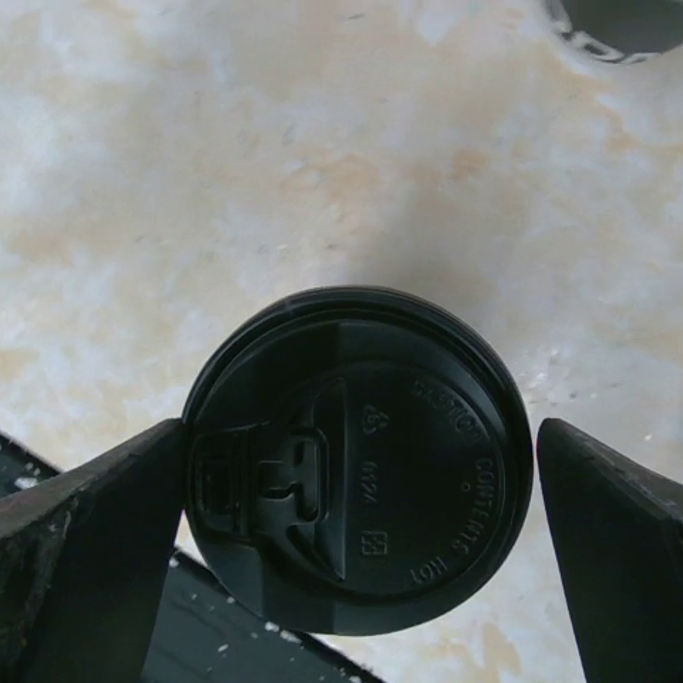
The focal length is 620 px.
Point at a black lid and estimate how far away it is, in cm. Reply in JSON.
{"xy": [356, 419], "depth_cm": 13.8}
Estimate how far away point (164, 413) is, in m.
0.268
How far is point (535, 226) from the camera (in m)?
0.250
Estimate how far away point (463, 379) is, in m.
0.138
